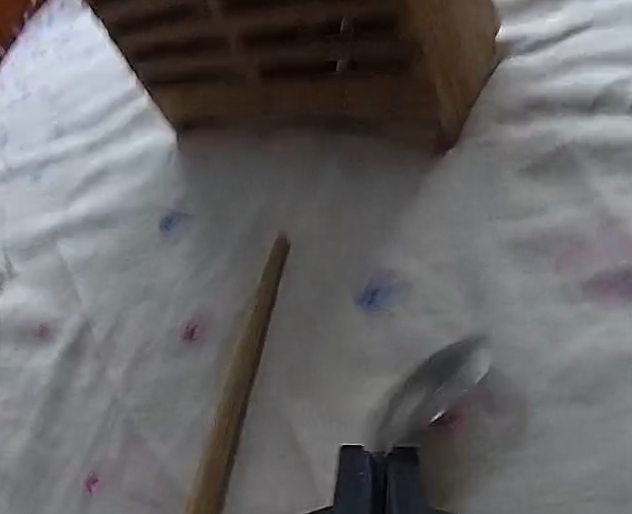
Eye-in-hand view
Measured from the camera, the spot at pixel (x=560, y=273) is 13.9 centimetres away.
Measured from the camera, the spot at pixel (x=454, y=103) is 18.2 centimetres away.
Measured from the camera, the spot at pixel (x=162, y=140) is 25.9 centimetres away.
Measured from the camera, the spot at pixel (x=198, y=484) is 13.9 centimetres away.
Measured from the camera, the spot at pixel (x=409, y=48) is 16.5 centimetres away.
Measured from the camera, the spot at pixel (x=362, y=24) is 16.6 centimetres away.
